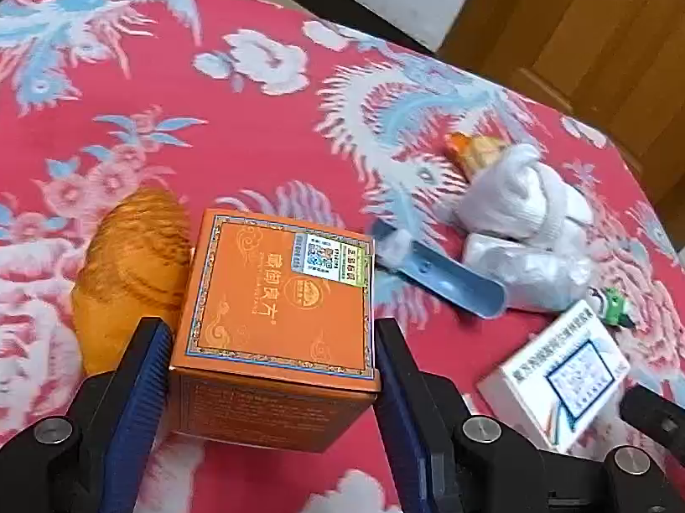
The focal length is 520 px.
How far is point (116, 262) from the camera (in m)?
0.132
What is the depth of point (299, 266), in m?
0.118
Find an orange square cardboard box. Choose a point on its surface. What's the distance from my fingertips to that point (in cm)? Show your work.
Where the fingertips would meet: at (272, 332), depth ≈ 13.1 cm
Orange square cardboard box: at (278, 324), depth ≈ 10.8 cm
Forward = object depth - fingertip depth = 10.8 - 13.1 = -2.3 cm
Right of the fingertips ≈ 0.1 cm
Down from the fingertips ≈ -0.8 cm
Total distance = sqrt(forward^2 + right^2 + down^2) = sqrt((-2.3)^2 + 0.1^2 + (-0.8)^2) = 2.4 cm
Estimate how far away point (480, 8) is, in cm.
133.6
